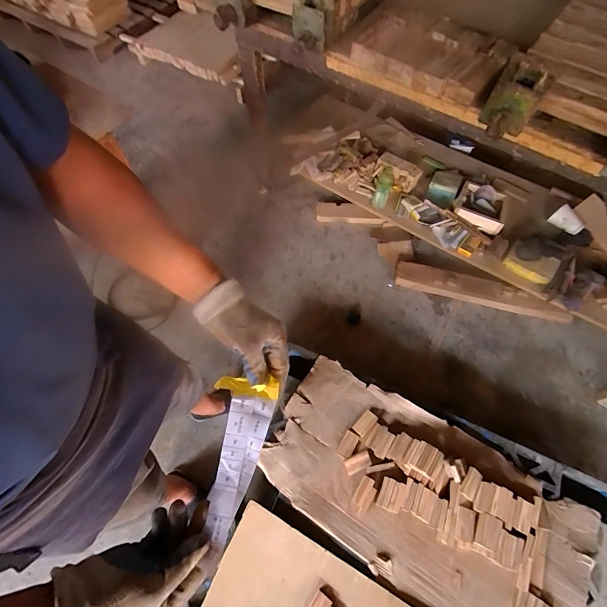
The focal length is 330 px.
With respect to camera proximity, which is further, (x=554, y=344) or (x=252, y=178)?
(x=252, y=178)

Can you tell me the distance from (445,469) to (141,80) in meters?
2.825

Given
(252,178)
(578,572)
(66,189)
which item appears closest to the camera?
(66,189)

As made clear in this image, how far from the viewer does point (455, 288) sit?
1.423 metres

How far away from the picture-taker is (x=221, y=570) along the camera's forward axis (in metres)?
0.900

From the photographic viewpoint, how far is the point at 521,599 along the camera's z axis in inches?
34.16

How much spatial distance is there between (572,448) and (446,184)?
1.185 m

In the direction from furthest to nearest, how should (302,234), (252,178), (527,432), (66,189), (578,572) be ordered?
(252,178) > (302,234) > (527,432) > (578,572) > (66,189)

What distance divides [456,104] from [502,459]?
1.058m

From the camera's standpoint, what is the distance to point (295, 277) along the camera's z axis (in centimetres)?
155.6

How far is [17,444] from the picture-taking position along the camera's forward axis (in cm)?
24.9

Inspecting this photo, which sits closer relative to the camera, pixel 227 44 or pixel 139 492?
pixel 139 492

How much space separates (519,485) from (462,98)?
1.111 m

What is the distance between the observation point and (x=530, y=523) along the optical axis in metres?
0.887

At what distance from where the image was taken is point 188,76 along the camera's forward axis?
86.86 inches

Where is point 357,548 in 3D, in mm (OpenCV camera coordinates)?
(153, 696, 929)

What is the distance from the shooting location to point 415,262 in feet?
4.936

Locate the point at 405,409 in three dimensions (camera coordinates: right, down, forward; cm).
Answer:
(33.8, 35.1, 108.5)

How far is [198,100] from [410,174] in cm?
154.1

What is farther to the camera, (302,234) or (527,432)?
(302,234)

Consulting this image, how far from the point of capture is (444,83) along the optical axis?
866 mm

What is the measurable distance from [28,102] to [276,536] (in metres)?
1.079

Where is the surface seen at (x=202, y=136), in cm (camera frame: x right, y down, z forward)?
(-62.3, -103.3, 202.6)
